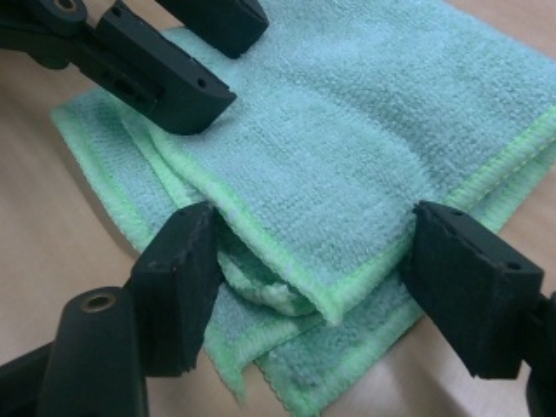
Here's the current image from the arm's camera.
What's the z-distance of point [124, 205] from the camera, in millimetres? 101 millimetres
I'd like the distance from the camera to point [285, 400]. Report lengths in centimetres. 9.1 centimetres
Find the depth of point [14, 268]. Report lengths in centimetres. 11.4 centimetres
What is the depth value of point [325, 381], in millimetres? 86 millimetres
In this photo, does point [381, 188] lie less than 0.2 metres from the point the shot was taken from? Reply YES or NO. YES
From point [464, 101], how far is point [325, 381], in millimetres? 77 millimetres
